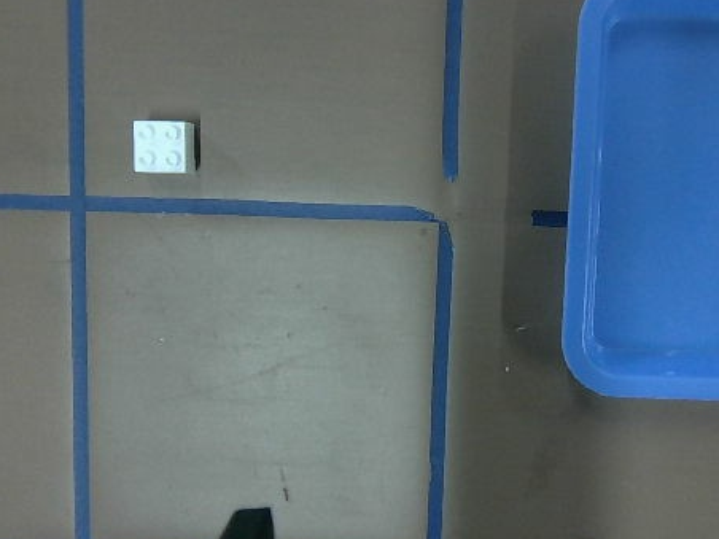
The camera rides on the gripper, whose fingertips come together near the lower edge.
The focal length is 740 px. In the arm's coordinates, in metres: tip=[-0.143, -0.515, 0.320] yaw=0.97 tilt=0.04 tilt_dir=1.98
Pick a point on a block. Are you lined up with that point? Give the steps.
Block: at (161, 142)
Spot straight below the gripper: (457, 298)
Error right in the picture ≈ -0.183 m
Error up in the picture ≈ 0.106 m
Picture right, in the arm's axes = (cos(yaw), sin(yaw)) = (cos(0.97), sin(0.97)) = (0.565, 0.825)
Picture up, in the arm's axes = (-sin(yaw), cos(yaw)) = (-0.825, 0.565)
Move = error right × picture right + error up × picture up = -0.183 × (0.565, 0.825) + 0.106 × (-0.825, 0.565) = (-0.191, -0.091) m
Target = tip + move = (-0.143, -0.515) + (-0.191, -0.091) = (-0.334, -0.606) m
Distance to move = √((-0.191)² + (-0.091)²) = 0.212 m
Lined up (within 0.02 m)? 0.212 ≥ 0.02, so no
